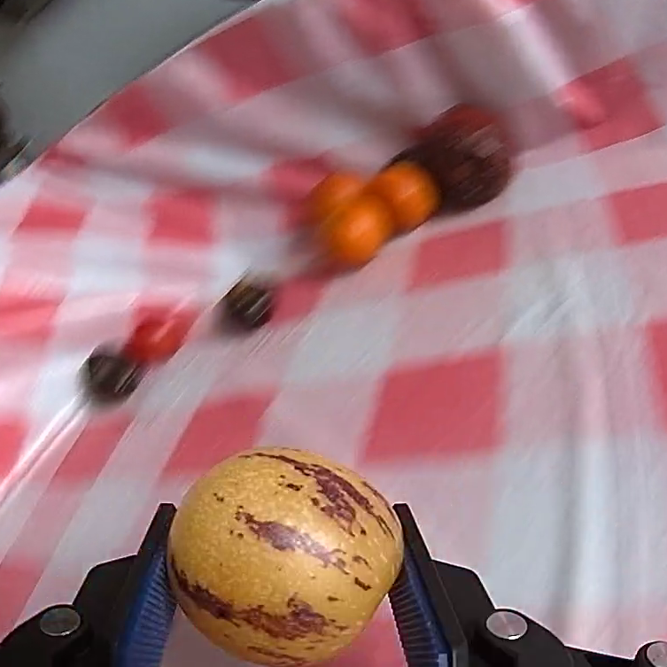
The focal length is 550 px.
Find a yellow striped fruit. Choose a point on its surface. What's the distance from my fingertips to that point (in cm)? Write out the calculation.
Where the fingertips would meet: at (288, 535), depth ≈ 12.9 cm
Yellow striped fruit: at (284, 555), depth ≈ 8.9 cm
Forward = object depth − fingertip depth = 8.9 − 12.9 = -4.0 cm
Right of the fingertips ≈ -0.1 cm
Down from the fingertips ≈ -0.8 cm
Total distance = √(forward² + right² + down²) = √((-4.0)² + (-0.1)² + (-0.8)²) = 4.1 cm
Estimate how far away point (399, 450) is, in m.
0.204
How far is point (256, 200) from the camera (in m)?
0.410
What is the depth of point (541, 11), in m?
0.245
